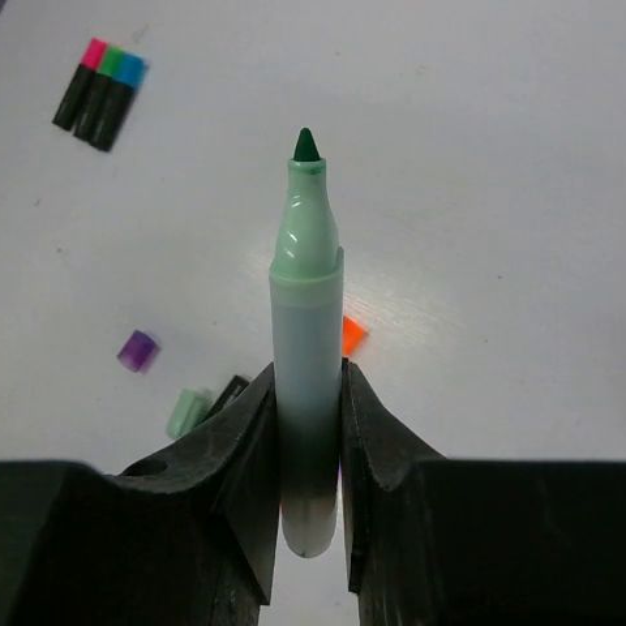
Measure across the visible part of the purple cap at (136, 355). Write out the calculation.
True size: about 3.4 cm
Edges: (127, 368), (149, 338)
Size in pixels = sqrt((149 - 127)^2 + (368 - 338)^2) = 37 px
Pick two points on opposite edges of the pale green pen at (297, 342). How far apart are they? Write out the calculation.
True size: about 1.4 cm
Edges: (273, 342), (341, 342)
Size in pixels = 341 - 273 = 68 px
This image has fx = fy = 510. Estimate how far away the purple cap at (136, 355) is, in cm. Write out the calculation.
Distance from the camera = focal length * true size / size in pixels = 510 * 3.4 / 37 = 46.9 cm
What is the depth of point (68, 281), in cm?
52.5
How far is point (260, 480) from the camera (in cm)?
8.3
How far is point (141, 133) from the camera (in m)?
0.531
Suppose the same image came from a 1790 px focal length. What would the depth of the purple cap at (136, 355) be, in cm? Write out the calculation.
Distance from the camera = focal length * true size / size in pixels = 1790 * 3.4 / 37 = 164.5 cm
